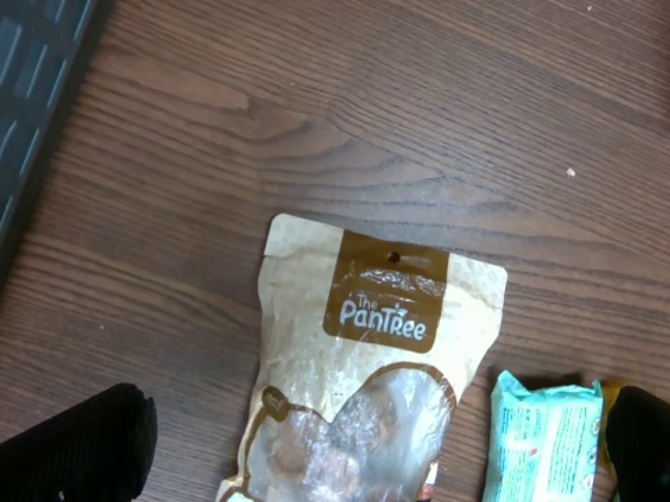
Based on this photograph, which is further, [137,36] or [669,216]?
[669,216]

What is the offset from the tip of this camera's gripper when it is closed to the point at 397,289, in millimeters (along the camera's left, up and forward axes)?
(-32, 11, 177)

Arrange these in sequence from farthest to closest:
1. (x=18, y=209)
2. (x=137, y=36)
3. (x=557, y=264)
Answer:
1. (x=557, y=264)
2. (x=137, y=36)
3. (x=18, y=209)

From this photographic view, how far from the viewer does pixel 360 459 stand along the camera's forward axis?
10.73 inches

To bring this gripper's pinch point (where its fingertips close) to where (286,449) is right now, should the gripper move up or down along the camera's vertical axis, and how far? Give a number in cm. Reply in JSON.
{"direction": "down", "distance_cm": 8.4}

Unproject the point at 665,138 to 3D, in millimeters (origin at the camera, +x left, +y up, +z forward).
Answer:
(-233, 79, 301)

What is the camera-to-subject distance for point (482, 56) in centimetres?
29.1

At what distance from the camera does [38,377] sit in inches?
11.38

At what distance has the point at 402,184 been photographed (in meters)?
0.293

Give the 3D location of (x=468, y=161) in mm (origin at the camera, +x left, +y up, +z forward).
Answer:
(-88, 60, 295)

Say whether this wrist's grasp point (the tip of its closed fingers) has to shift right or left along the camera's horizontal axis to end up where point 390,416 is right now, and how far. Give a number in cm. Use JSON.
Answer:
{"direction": "right", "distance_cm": 2.8}

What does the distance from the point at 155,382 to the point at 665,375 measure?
356mm

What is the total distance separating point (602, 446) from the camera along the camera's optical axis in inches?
12.00

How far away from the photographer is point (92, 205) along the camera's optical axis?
28.4cm

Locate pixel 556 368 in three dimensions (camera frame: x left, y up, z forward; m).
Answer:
(-0.156, -0.083, 0.309)

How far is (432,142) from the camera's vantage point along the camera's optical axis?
29.3 centimetres

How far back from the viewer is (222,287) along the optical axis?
0.292 metres

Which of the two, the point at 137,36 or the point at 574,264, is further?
the point at 574,264

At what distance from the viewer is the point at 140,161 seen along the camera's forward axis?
0.931 feet

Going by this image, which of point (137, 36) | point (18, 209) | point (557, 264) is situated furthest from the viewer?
point (557, 264)

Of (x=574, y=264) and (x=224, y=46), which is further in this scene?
(x=574, y=264)

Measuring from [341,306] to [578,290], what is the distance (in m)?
0.171

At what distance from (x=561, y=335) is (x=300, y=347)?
0.604ft

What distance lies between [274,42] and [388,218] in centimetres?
13.1

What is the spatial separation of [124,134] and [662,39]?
0.362 m

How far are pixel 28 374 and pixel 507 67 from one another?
0.360m

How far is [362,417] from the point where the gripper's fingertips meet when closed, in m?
0.185
